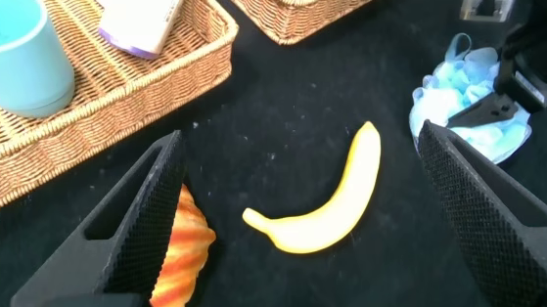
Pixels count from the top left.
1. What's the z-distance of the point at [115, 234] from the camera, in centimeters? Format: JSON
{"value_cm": 7.6}
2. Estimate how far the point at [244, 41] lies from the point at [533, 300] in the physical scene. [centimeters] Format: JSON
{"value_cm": 40.2}
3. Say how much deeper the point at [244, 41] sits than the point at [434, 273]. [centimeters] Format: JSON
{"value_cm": 9.8}
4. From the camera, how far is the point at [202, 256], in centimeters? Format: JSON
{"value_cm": 26.4}
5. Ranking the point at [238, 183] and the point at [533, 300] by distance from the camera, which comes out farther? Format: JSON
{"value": "point at [238, 183]"}
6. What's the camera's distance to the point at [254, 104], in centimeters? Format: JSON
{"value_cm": 37.5}
